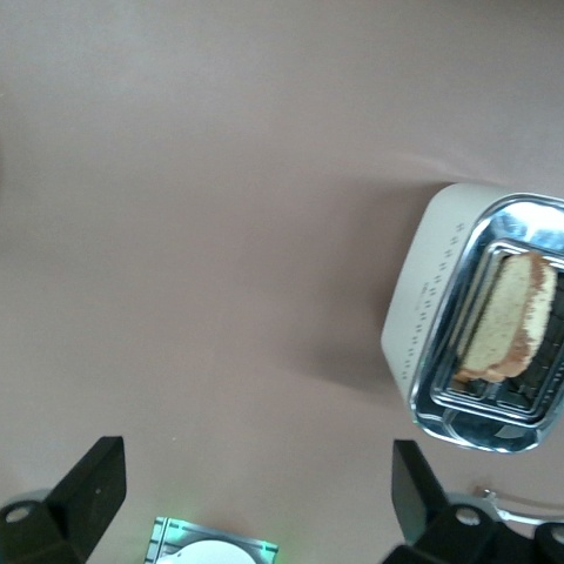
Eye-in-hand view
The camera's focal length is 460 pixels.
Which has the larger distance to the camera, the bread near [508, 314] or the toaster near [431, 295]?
the toaster
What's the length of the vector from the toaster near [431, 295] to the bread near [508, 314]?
8.7 cm
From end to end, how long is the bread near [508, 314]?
10.8 cm
